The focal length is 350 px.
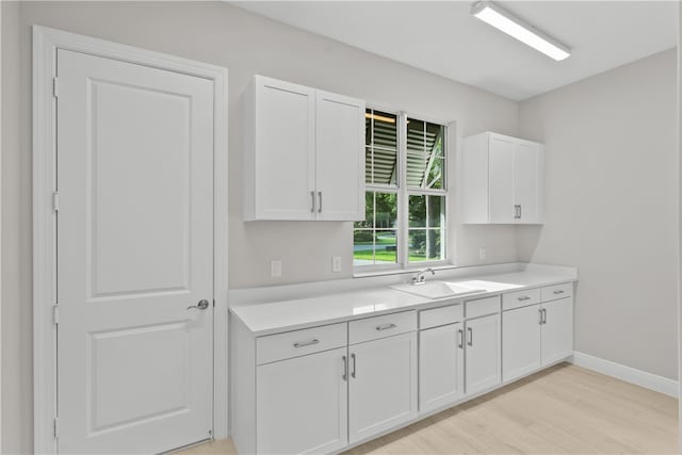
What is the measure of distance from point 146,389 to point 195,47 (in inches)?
84.1

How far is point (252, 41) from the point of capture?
2.44 meters

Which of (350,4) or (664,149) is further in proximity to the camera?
(664,149)

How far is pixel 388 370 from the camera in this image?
222cm

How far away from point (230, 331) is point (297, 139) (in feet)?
4.41

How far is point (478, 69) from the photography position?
3.31 m

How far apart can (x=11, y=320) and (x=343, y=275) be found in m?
1.98

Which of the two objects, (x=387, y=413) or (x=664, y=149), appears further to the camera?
(x=664, y=149)

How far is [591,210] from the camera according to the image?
3.45 m

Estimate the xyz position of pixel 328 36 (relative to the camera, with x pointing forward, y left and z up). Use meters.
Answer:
(2.74, 0.10, 1.51)

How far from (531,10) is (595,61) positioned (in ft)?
4.08

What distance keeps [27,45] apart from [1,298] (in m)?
1.28

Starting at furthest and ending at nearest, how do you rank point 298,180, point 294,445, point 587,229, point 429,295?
1. point 587,229
2. point 429,295
3. point 298,180
4. point 294,445

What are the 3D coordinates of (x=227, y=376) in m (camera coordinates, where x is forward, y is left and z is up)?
(2.28, 0.75, -0.98)

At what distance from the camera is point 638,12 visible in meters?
2.45

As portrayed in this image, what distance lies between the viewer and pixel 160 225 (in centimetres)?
209

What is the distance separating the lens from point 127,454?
2018mm

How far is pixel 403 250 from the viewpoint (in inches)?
128

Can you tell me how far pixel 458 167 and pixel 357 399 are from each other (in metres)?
2.49

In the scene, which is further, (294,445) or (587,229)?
(587,229)

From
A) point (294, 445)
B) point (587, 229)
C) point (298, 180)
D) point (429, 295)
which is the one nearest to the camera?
point (294, 445)

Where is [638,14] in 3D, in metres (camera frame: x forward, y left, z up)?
(2.47, -2.12, 1.52)

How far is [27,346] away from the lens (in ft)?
5.84
